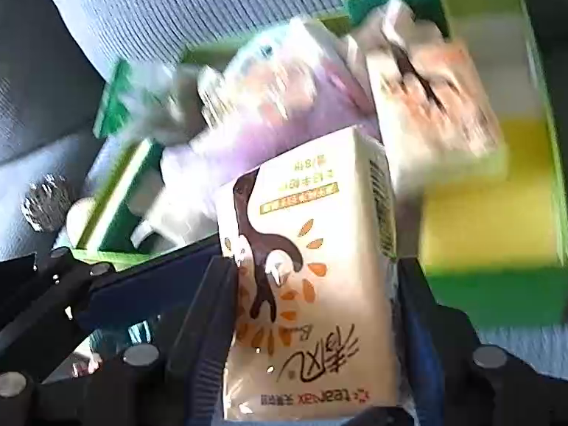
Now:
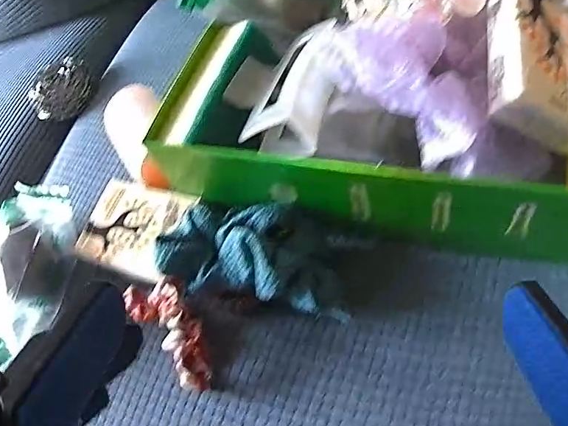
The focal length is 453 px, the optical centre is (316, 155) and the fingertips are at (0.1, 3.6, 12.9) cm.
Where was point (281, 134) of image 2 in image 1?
[158, 237]
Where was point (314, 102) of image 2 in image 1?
[179, 207]
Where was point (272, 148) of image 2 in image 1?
[157, 249]
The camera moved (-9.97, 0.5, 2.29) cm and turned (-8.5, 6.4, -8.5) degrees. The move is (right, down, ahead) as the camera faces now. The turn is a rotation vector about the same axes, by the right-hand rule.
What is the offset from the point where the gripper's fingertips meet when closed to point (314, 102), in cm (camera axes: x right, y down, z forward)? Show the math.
In image 1: (179, 207)
Lens distortion: small
With the camera's turn undone = (179, 207) rotated by (8.5, -6.4, 8.5) degrees = (121, 115)
Shift in x = 121 - 314 = -193 px
Pixels from centre = 121 - 316 = -195 px
Depth = (focal length × move right - pixels from centre × move ahead) / shift = (453 × (-9.97) - (-195) × 2.29) / (-193) = (-4516.41 - (-446.55)) / (-193) = -4069.86 / (-193) = 21.1 cm
Right of the camera = (x - centre x) × depth / focal length = (314 - 316) × 21.1 / 453 = -0.1 cm
Down from the camera = (y - centre y) × depth / focal length = (102 - 155) × 21.1 / 453 = -2.5 cm
Offset = (right, down, depth) - fingertips = (-0.1, -2.5, 21.1) - (0.1, 3.6, 12.9) = (-0.2, -6.1, 8.2) cm
Between the fingers? no
